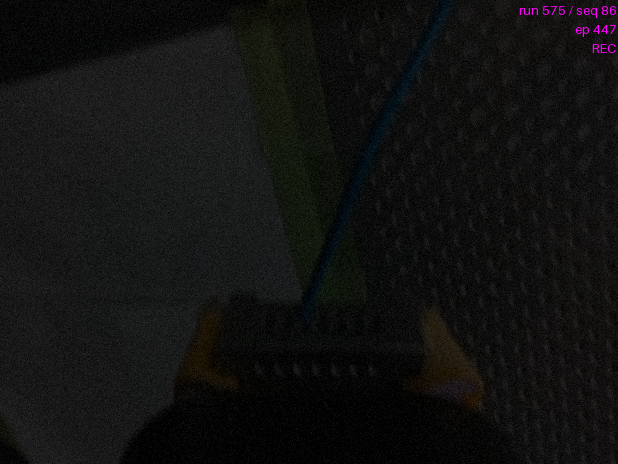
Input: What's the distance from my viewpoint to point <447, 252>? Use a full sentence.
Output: The distance between the lens and point <447, 252> is 40.7 cm.
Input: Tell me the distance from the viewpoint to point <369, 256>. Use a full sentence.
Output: From the viewpoint of this photo, point <369, 256> is 42.0 cm away.
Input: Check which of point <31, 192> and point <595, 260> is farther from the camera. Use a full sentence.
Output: Out of point <31, 192> and point <595, 260>, the one further from the camera is point <31, 192>.
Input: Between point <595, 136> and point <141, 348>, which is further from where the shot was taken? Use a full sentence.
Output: Between point <141, 348> and point <595, 136>, the object deeper in the scene is point <141, 348>.
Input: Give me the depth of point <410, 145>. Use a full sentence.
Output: In this image, the depth of point <410, 145> is roughly 38.1 cm.
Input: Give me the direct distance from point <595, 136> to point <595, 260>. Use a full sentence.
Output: Point <595, 136> and point <595, 260> are 8.2 cm apart.
